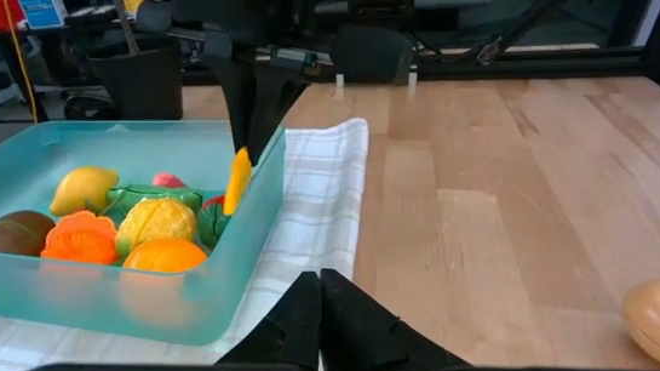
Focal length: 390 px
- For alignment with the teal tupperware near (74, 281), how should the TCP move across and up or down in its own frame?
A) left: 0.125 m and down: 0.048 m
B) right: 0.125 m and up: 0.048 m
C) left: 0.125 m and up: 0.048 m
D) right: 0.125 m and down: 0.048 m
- A
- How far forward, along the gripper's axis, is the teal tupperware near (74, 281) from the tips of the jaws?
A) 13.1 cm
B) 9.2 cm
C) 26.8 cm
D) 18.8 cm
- B
